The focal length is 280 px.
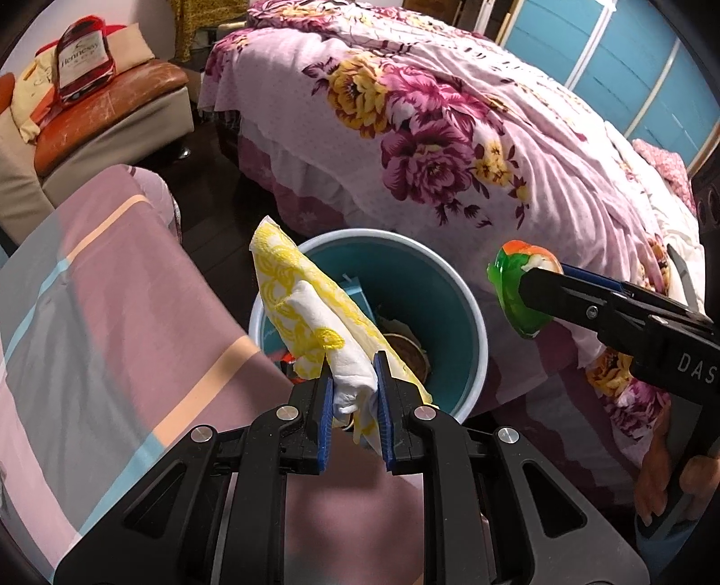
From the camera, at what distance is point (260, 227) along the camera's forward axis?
0.389 feet

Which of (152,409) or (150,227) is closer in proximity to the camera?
(152,409)

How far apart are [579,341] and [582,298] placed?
0.773ft

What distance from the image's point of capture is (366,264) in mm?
332

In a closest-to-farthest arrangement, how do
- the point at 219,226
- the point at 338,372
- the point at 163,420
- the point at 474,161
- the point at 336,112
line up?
1. the point at 338,372
2. the point at 163,420
3. the point at 474,161
4. the point at 336,112
5. the point at 219,226

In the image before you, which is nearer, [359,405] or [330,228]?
[359,405]

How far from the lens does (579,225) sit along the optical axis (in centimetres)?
21.7

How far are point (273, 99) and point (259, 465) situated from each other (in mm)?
497

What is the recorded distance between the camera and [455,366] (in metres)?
0.293

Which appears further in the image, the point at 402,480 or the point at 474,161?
the point at 474,161

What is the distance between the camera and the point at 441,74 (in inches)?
11.19

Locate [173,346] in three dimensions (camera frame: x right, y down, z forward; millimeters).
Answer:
(-123, 37, 160)

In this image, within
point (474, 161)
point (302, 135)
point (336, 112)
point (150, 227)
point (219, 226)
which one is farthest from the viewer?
point (219, 226)

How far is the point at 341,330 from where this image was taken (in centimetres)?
10.7

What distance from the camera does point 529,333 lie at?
115 mm

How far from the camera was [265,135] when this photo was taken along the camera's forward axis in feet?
1.407

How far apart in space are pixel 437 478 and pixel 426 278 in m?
0.279

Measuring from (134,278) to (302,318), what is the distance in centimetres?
17.0

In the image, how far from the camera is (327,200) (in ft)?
1.606

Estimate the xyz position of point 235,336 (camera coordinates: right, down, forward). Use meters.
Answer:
(-0.079, 0.029, 0.173)

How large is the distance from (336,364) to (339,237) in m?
0.206

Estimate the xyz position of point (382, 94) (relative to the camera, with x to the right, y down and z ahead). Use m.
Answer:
(0.037, -0.243, 0.274)

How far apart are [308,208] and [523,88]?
46.4 cm
